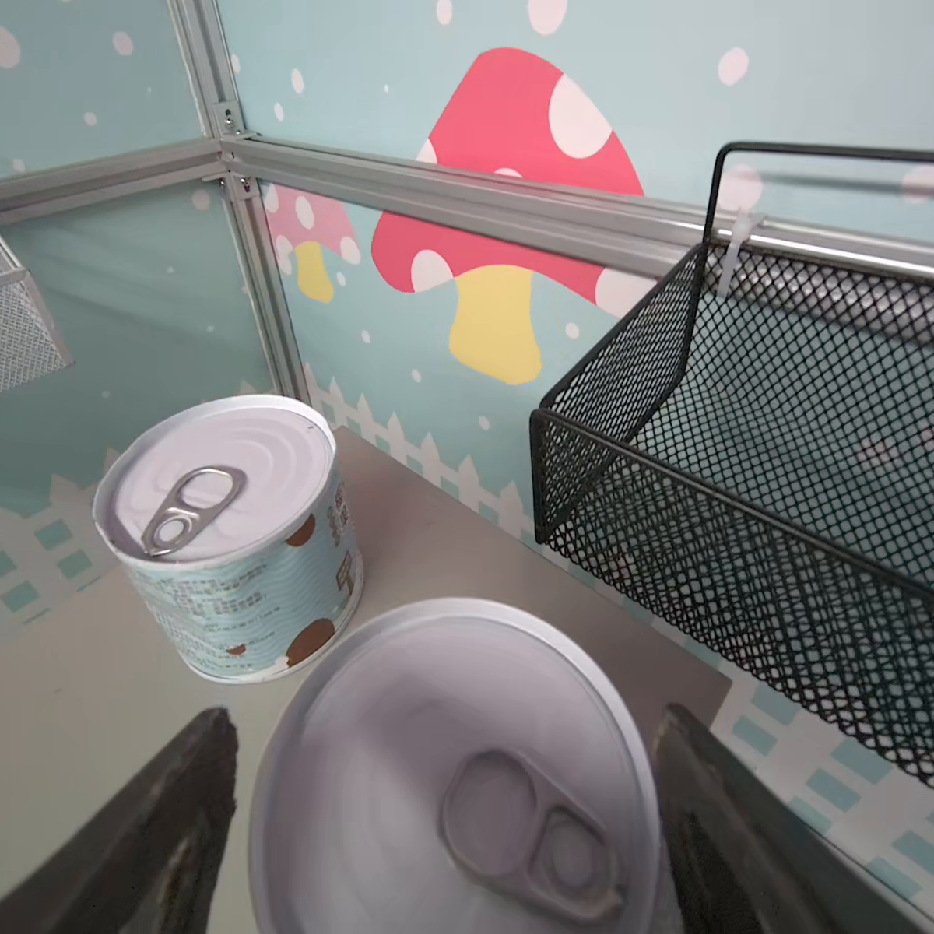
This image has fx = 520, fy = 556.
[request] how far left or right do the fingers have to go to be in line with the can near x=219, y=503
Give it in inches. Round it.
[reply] left 3 in
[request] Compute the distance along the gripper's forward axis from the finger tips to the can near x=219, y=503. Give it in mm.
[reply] roughly 75 mm
